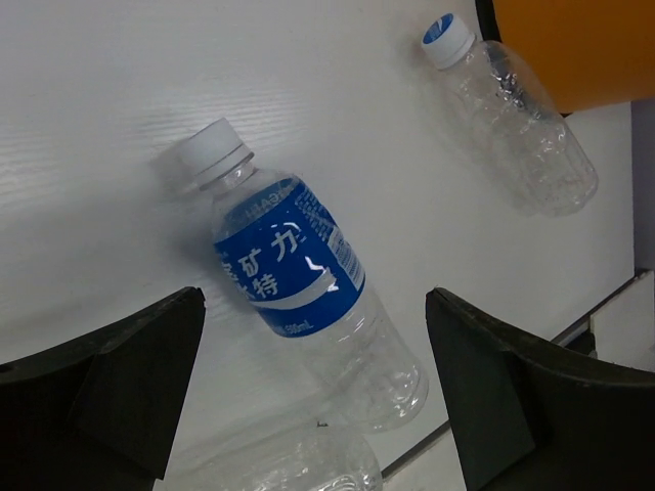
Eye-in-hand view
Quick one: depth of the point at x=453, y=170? 13.3 inches
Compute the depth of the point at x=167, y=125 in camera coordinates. 8.3 inches
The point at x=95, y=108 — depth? 7.6 inches
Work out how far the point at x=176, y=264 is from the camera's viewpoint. 8.7 inches
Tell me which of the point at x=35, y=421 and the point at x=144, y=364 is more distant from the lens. the point at x=144, y=364
